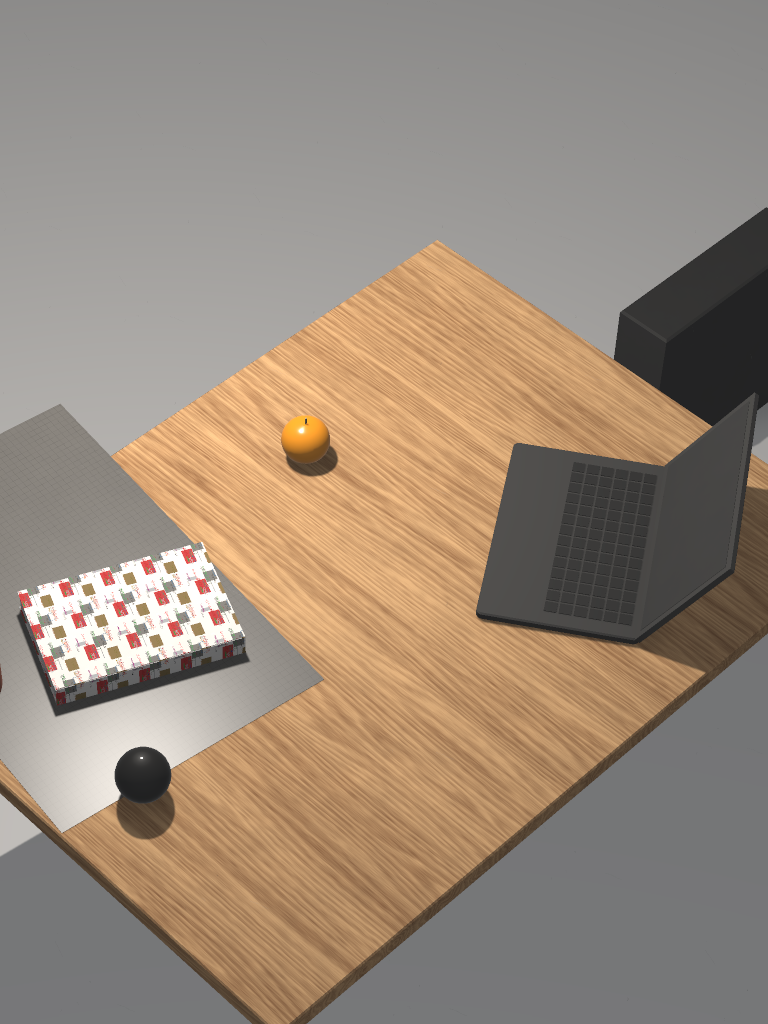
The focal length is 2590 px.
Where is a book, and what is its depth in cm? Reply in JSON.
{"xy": [130, 623], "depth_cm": 320.5}
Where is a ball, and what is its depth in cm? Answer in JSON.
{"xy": [142, 775], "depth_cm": 301.4}
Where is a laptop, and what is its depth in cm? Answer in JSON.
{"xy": [617, 534], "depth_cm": 335.4}
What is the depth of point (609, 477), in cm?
342.1
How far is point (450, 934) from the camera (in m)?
3.984
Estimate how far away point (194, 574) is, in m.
3.262
